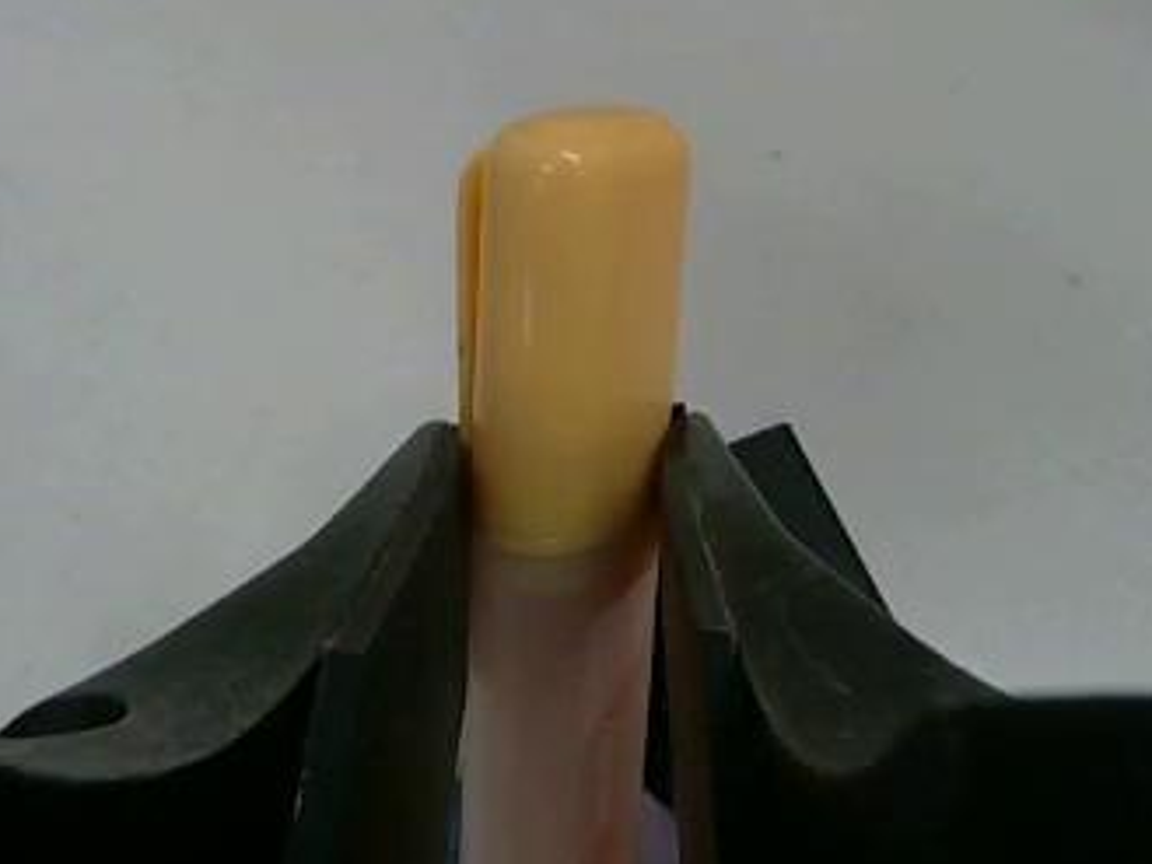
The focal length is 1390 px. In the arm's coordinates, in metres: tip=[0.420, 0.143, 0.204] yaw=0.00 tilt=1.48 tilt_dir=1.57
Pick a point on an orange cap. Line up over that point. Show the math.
Orange cap: pixel (572, 316)
Spot straight below the gripper: (571, 451)
Gap right in the image ~ 0.002 m
Gap up in the image ~ 0.001 m
Image right, in the arm's axes = (cos(yaw), sin(yaw)) = (cos(0.00), sin(0.00)) = (1.000, 0.000)
Image up, in the arm's axes = (-sin(yaw), cos(yaw)) = (0.000, 1.000)
Move = gap right * image right + gap up * image up = 0.002 * (1.000, 0.000) + 0.001 * (0.000, 1.000) = (0.002, 0.001) m
New position = tip + move = (0.420, 0.143) + (0.002, 0.001) = (0.422, 0.144) m
Length of the move = sqrt(0.002**2 + 0.001**2) = 0.002 m
Lined up to begin with (within 0.02 m)? 0.002 < 0.02, so yes
